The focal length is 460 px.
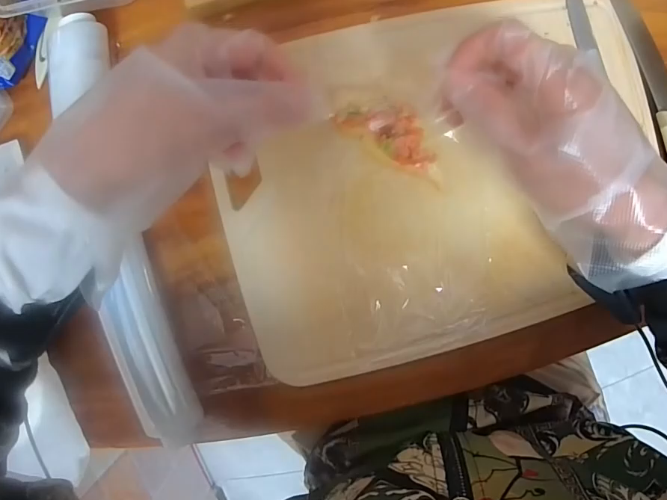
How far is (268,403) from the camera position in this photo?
34.2 centimetres

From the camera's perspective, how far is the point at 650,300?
21.3 centimetres

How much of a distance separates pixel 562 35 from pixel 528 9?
34 mm

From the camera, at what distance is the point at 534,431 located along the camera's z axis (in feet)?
1.049

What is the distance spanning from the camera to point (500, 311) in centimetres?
31.6

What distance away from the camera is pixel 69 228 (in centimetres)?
17.8

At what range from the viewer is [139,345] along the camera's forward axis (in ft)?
0.986

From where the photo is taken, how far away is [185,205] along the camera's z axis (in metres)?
0.322

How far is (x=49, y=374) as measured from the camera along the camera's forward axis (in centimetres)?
31.6

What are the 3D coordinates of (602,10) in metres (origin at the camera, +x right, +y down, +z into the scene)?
(0.206, -0.185, 0.278)

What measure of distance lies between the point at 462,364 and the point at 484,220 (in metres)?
0.109

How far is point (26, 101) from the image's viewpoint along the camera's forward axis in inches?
12.45

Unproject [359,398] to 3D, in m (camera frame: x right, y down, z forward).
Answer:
(0.017, 0.113, 0.337)

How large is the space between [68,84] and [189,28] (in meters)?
0.143

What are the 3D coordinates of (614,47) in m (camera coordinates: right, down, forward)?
(0.213, -0.154, 0.281)
